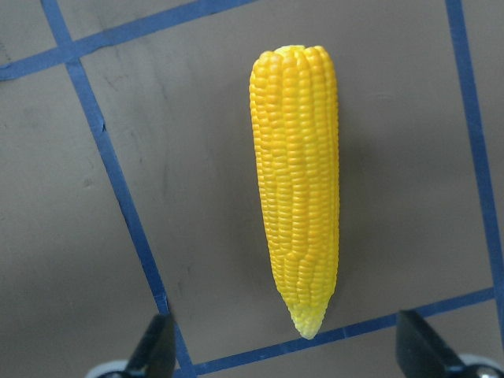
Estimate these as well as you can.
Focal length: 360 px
- My fingers need to get to the corn at (293, 79). Left or right, up or down, forward or back, by how much each in inches? Answer in JSON. Count left and up and forward as positive.
- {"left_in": -0.3, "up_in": 4.4, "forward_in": 1.5}
